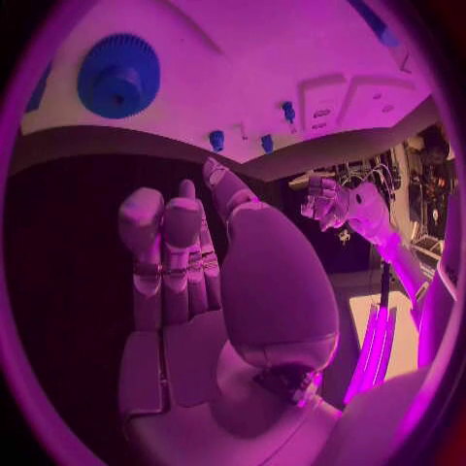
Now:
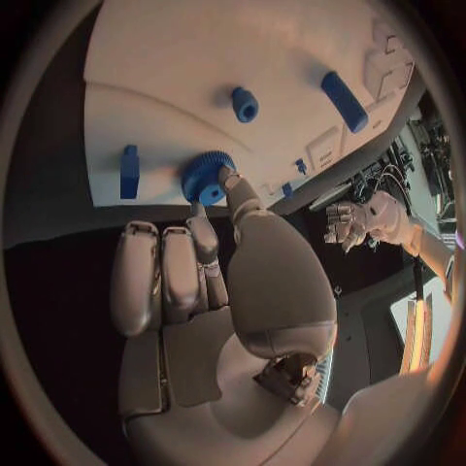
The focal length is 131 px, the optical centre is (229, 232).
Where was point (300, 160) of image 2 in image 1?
[289, 104]
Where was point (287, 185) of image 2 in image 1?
[268, 138]
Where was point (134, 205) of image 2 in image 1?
[64, 125]
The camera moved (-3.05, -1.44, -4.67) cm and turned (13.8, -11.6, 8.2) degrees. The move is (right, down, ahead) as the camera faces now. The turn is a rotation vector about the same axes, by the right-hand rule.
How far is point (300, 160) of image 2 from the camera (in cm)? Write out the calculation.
Same point in image 1: (289, 104)
Lens distortion: too large to triangulate
Depth by eye ~ 18.0 cm
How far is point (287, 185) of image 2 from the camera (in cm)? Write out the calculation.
Same point in image 1: (268, 138)
Lens distortion: too large to triangulate
Depth by eye ~ 26.0 cm
